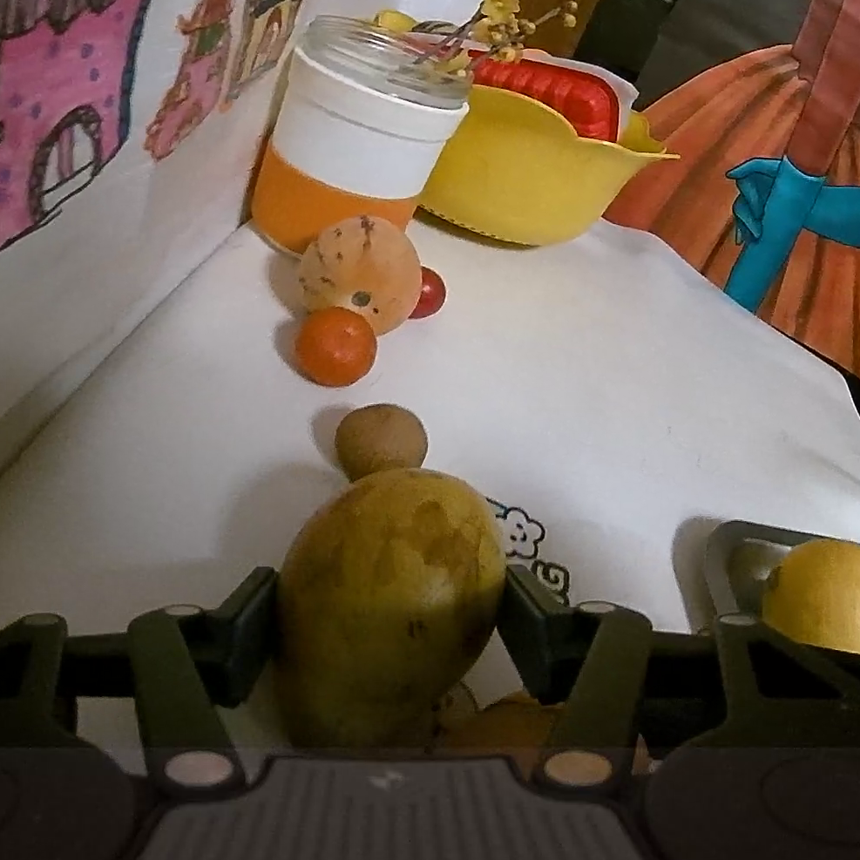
Set the gripper width for the orange tomato at column 336, row 345: how wide is it? In meters, please.
Answer:
Looks like 0.029 meters.
How long would a straight line from the yellow fruit at column 829, row 592 to the spotted peach-coloured fruit at column 361, row 267 be? In meters, please.
Answer:
Somewhere around 0.215 meters.
How far off is the yellow fruit at column 829, row 592 from whoever took this picture? In meters, please.
Answer:
Approximately 0.190 meters.
